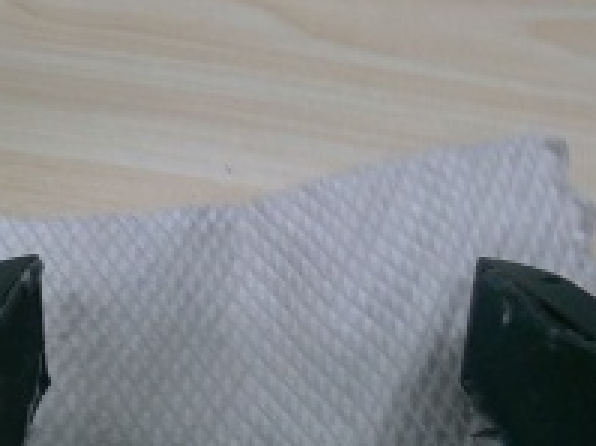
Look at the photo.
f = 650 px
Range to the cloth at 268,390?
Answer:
about 9.9 cm
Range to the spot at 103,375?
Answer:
about 10.4 cm
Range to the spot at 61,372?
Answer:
about 10.4 cm
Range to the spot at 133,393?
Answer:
about 9.8 cm
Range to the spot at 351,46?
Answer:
about 17.8 cm
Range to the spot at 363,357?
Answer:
about 10.2 cm
